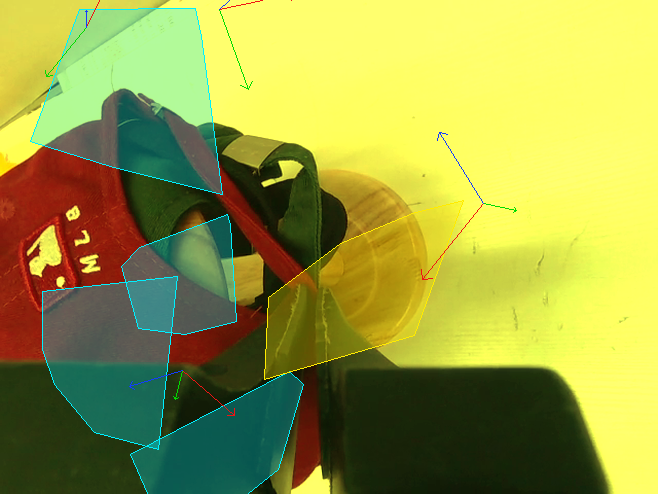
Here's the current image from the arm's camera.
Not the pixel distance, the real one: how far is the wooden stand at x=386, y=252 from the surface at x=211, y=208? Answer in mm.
around 166 mm
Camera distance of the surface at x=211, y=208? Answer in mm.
around 167 mm
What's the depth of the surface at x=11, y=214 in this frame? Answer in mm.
around 171 mm
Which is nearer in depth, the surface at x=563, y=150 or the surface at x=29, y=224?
the surface at x=29, y=224
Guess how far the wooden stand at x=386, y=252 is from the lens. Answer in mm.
around 304 mm
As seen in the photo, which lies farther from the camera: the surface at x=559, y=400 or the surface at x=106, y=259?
the surface at x=106, y=259
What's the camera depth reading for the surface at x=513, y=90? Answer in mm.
around 275 mm
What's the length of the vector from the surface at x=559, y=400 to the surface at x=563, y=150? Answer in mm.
around 281 mm
